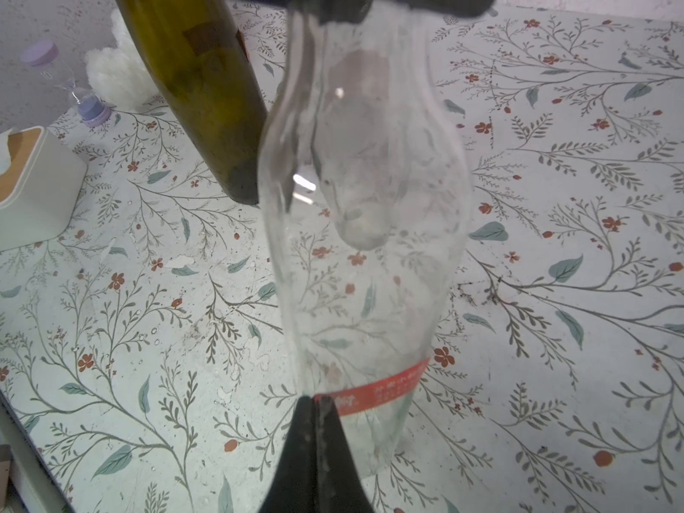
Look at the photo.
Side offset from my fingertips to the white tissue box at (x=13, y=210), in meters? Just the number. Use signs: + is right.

-0.337

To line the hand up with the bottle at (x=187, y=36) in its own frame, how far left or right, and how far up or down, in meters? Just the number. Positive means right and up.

-0.089, 0.122

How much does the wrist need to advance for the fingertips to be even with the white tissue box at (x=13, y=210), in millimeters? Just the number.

236

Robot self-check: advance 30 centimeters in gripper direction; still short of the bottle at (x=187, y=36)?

nope

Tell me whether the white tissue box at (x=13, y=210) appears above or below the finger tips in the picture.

above

